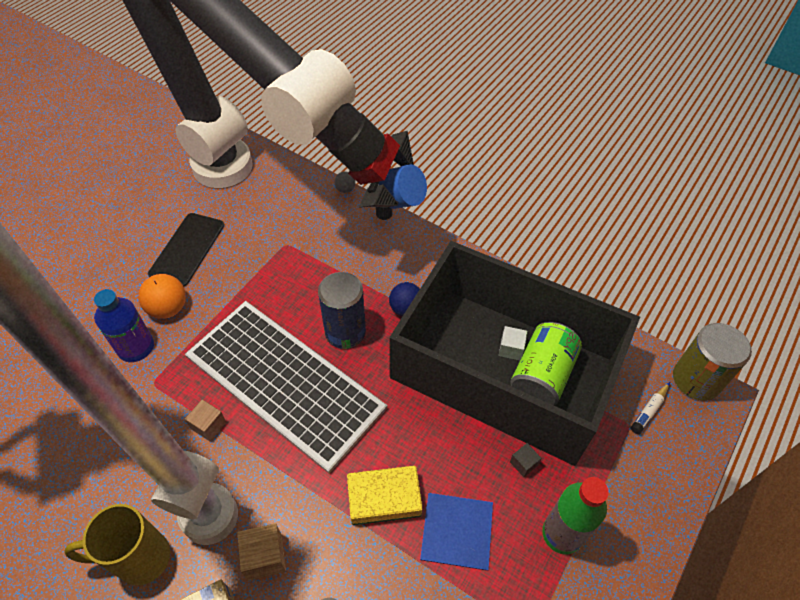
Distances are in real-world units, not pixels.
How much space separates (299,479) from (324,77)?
0.545 metres

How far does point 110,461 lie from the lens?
93.5 cm

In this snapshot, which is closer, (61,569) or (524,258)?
(61,569)

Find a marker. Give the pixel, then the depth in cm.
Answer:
(649,410), 96.7 cm

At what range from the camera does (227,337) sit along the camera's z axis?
40.69 inches

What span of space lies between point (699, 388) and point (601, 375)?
5.47 inches

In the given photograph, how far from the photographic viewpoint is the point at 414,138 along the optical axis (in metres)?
2.392

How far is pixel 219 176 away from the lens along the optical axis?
47.90 inches

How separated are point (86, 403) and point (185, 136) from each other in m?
0.723

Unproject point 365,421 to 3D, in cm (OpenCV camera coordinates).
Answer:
(-5.0, 17.7, 95.7)

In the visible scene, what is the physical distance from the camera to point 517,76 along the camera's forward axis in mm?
2603

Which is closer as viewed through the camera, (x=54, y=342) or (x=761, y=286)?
(x=54, y=342)

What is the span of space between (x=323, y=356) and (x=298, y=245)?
0.770ft

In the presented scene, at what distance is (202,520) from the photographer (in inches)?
32.76

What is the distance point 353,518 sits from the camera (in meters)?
0.860

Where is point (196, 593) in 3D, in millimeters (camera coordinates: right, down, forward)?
(-242, 349, 781)

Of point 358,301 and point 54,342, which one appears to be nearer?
point 54,342

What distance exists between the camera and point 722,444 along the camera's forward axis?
956mm

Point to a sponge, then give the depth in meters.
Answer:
[384, 495], 0.876 meters
